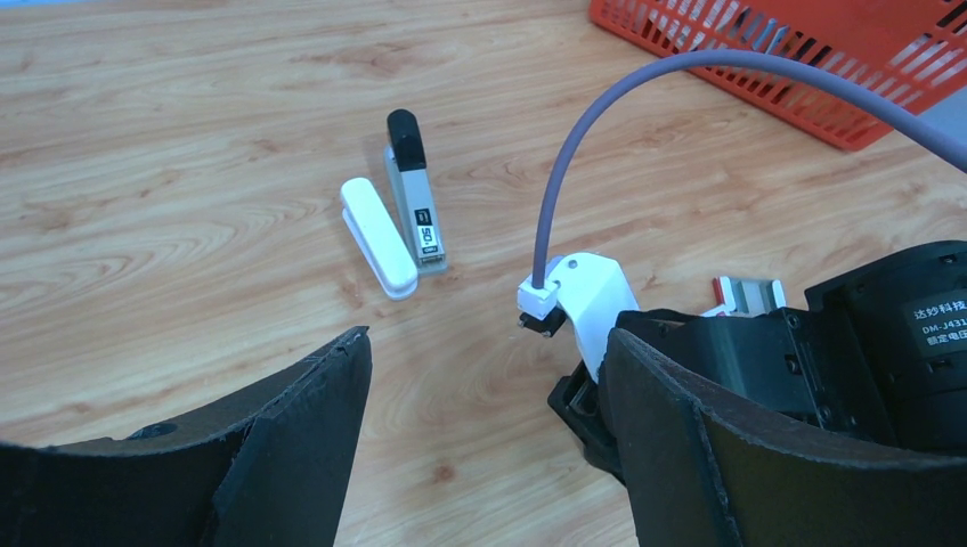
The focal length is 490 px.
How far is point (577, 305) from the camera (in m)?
0.278
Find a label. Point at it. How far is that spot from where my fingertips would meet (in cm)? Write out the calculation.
Where the fingertips would meet: at (487, 336), depth ≈ 14.9 cm
Label: at (937, 312), depth ≈ 17.1 cm
Ahead = object depth − fingertip depth = 17.1 − 14.9 = 2.2 cm
Right of the fingertips ≈ 15.7 cm
Down from the fingertips ≈ -0.5 cm
Total distance = √(ahead² + right² + down²) = √(2.2² + 15.7² + (-0.5)²) = 15.9 cm
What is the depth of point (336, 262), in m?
0.441
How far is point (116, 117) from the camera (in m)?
0.470
